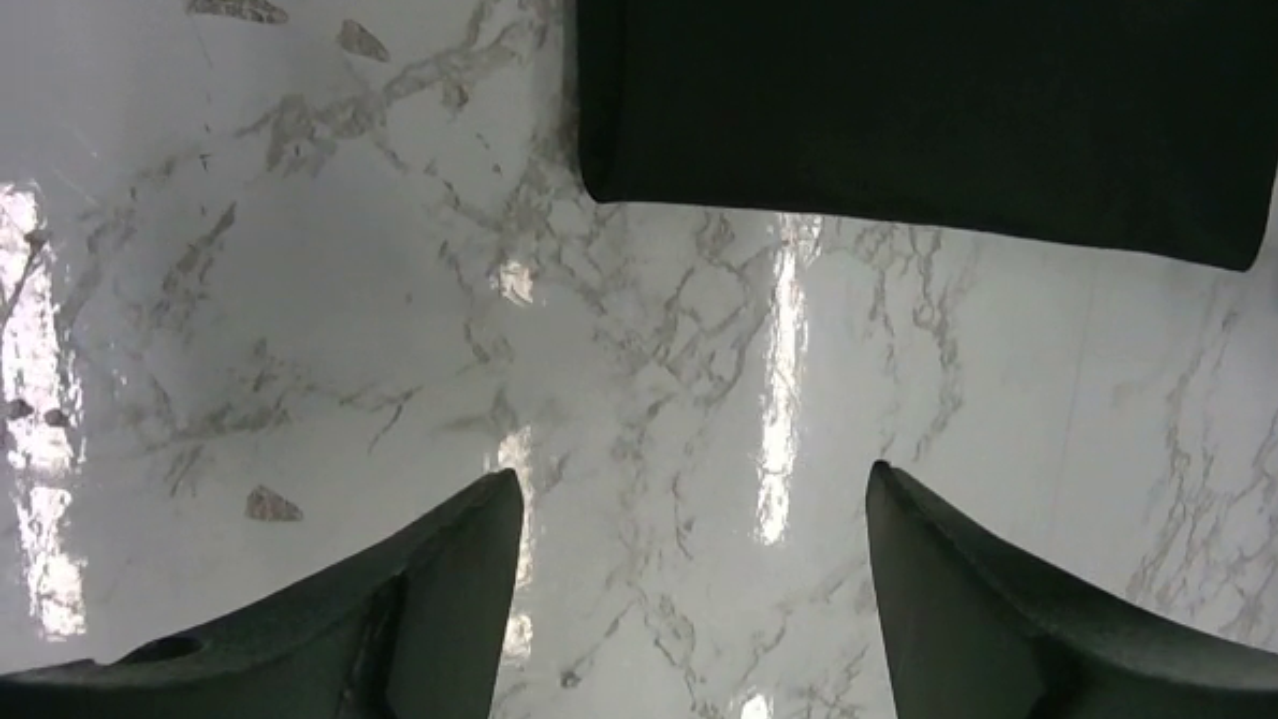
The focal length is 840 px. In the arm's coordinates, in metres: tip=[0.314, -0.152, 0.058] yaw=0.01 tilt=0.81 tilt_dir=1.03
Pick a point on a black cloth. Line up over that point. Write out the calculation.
Black cloth: pixel (1053, 52)
Going straight down, the gripper lands at: (584, 429)
Offset right in the image ≈ 0.121 m
Offset up in the image ≈ 0.089 m
Image right, in the arm's axes = (cos(yaw), sin(yaw)) = (cos(0.01), sin(0.01)) = (1.000, 0.010)
Image up, in the arm's axes = (-sin(yaw), cos(yaw)) = (-0.010, 1.000)
Move = offset right × image right + offset up × image up = 0.121 × (1.000, 0.010) + 0.089 × (-0.010, 1.000) = (0.120, 0.090) m
Goal = tip + move = (0.314, -0.152) + (0.120, 0.090) = (0.434, -0.062) m
Distance to move = √(0.120² + 0.090²) = 0.150 m
Lined up before the move (within 0.02 m)? 0.150 ≥ 0.02, so no
